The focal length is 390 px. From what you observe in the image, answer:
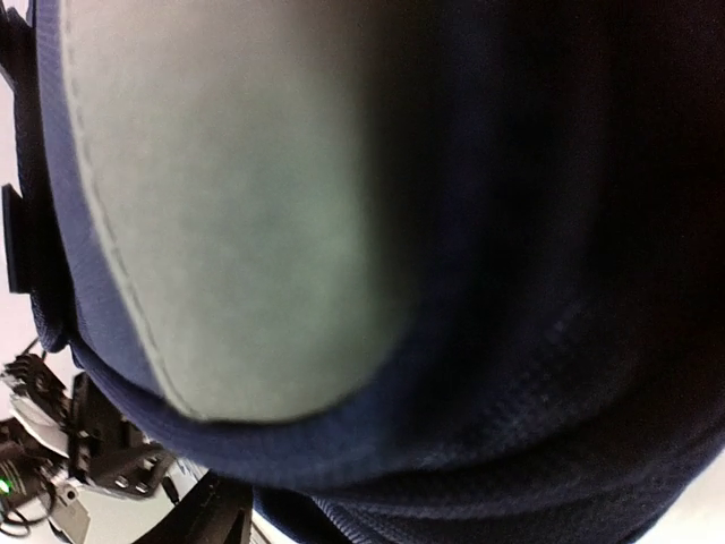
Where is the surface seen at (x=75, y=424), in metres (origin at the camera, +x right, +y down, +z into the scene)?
(-0.214, 0.116, 0.232)

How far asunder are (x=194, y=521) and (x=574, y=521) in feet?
0.231

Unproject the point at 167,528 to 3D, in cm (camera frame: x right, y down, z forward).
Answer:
(-3.5, 4.7, 5.6)

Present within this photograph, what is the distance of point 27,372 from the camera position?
0.195 meters

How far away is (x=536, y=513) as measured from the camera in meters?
0.055

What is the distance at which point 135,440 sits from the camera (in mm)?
261

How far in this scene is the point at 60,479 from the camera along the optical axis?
0.238 metres

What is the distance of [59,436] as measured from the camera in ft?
0.726

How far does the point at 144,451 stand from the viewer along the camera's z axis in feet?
0.818

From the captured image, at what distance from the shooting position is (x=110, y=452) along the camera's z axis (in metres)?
0.240

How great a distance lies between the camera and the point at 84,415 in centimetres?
23.8

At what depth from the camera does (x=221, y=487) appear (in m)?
0.075

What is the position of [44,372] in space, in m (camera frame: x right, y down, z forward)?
(-0.225, 0.072, 0.216)
